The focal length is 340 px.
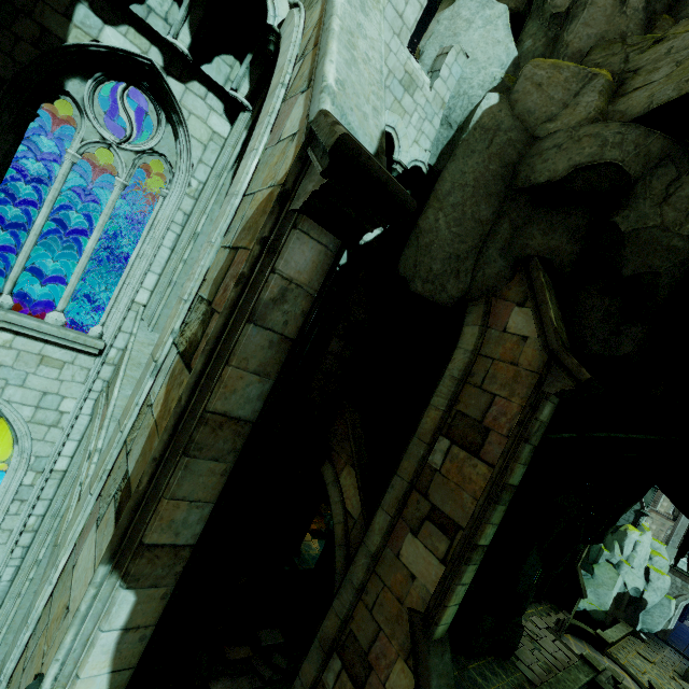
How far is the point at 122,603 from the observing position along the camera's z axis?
9.79 ft

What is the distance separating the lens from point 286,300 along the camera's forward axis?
10.0 ft

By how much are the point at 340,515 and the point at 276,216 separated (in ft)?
26.7

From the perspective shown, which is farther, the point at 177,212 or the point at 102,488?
the point at 177,212

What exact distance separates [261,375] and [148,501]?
1465 millimetres

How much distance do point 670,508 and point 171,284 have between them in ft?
228

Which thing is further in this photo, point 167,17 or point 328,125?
point 167,17

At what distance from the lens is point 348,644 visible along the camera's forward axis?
295 inches

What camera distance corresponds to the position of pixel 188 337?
12.4 feet

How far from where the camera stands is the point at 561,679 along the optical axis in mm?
15109

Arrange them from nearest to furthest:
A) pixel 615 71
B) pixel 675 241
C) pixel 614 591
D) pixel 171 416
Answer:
pixel 171 416 → pixel 675 241 → pixel 615 71 → pixel 614 591

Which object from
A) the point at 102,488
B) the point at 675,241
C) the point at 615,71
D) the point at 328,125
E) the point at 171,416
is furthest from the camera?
the point at 615,71

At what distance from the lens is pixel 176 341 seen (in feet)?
13.5

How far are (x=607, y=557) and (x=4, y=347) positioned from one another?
137 feet

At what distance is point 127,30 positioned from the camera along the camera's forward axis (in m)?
6.10

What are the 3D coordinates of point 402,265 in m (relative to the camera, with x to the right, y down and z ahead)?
(1.46, -2.00, 8.71)

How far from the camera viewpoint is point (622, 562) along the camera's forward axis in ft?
96.4

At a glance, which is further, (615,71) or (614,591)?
(614,591)

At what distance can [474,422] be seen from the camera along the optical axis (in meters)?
7.19

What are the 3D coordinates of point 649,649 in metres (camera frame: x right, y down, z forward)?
(24.42, 24.42, 27.56)

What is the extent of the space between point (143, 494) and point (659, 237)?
8.81 meters

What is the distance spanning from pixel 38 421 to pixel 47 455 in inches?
32.1

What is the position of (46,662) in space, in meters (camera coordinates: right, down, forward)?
(-2.92, 3.12, 3.38)
